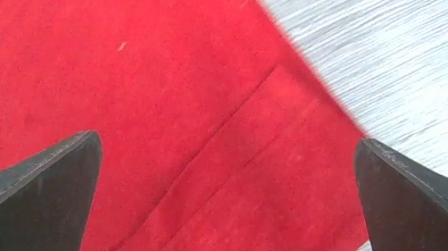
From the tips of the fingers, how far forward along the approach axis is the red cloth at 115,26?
0.195 meters.
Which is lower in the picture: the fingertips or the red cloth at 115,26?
The fingertips.
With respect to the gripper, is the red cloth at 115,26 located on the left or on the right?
Left.
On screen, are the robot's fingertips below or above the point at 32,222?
Above.
